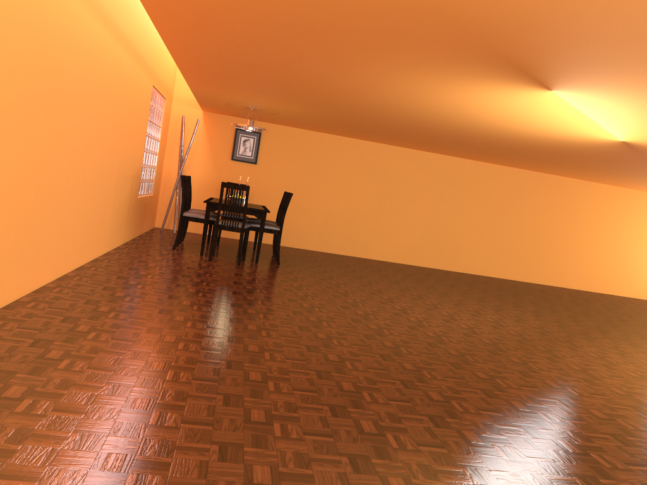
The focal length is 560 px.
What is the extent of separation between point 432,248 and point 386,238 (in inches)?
28.8

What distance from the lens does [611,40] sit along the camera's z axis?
2.48 meters

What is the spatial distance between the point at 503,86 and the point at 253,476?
9.68ft

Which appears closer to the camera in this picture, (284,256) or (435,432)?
(435,432)

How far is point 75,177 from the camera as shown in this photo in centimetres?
380

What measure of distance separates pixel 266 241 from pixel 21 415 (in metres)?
6.42

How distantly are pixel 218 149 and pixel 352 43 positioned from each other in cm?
501

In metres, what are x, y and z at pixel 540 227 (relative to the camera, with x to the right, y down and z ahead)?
(3.39, -0.23, 8.74)

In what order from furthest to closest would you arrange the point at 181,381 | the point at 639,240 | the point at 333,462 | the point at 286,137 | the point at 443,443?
the point at 639,240 → the point at 286,137 → the point at 181,381 → the point at 443,443 → the point at 333,462

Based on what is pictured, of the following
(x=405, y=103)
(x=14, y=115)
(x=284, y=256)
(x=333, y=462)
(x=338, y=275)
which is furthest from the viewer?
(x=284, y=256)

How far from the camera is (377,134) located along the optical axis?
284 inches

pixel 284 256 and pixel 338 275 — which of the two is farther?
pixel 284 256

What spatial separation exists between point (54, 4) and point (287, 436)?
2545 mm

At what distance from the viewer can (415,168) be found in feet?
27.4

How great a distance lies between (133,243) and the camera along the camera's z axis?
19.5 feet

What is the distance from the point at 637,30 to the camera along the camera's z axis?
2.32m

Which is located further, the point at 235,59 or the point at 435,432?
the point at 235,59

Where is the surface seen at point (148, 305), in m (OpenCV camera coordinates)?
(-1.07, 0.38, 3.42)

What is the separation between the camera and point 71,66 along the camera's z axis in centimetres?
339

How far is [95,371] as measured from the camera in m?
2.22

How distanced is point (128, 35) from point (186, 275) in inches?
81.1

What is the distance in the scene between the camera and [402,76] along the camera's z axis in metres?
3.82

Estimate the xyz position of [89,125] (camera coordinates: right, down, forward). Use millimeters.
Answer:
(-1647, -825, 3943)
